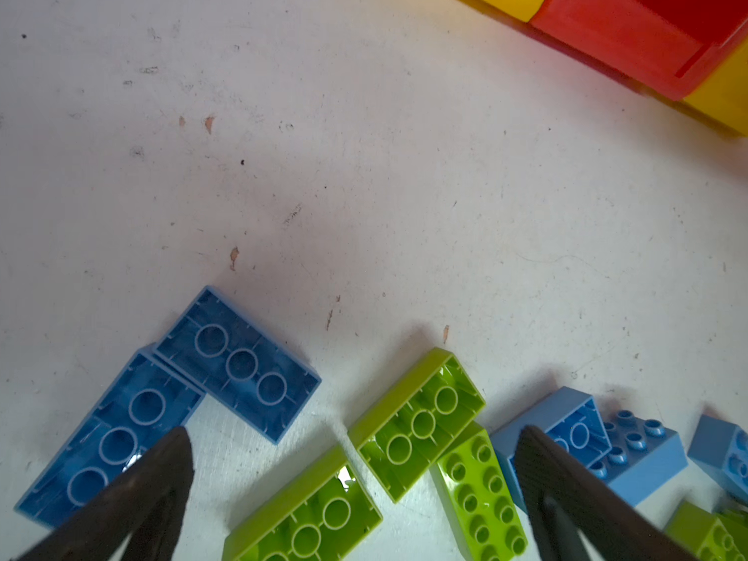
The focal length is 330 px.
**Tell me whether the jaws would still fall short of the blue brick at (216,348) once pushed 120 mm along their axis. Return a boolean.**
false

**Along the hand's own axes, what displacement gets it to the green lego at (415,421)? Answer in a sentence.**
Measured from the fingertips in the gripper's frame, the green lego at (415,421) lies 33 mm to the right, 59 mm down and 56 mm forward.

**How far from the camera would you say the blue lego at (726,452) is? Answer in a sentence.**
The z-distance from the camera to the blue lego at (726,452) is 221 mm.

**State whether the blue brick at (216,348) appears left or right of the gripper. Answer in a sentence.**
From the hand's current position, the blue brick at (216,348) is to the left.

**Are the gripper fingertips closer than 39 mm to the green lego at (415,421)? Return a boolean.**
false

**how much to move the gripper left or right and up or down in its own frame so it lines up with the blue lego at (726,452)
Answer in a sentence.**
The sideways and vertical offset from the gripper's axis to the blue lego at (726,452) is 249 mm to the right and 119 mm down.

